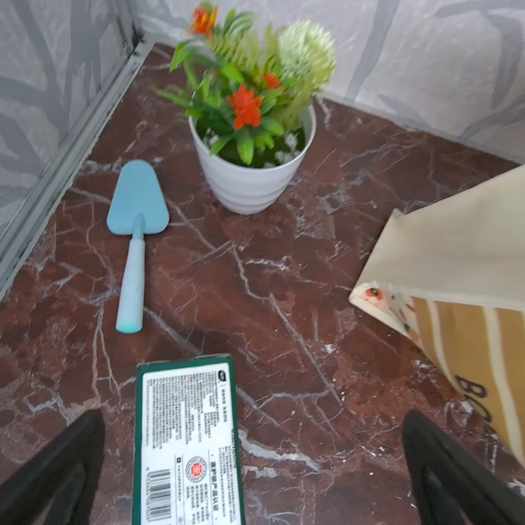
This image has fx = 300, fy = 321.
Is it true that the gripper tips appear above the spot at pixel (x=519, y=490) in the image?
yes
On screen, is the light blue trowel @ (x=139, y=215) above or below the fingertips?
above
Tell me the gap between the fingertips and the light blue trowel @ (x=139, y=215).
12.7 in
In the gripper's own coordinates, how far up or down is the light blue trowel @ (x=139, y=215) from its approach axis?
down 1.2 in
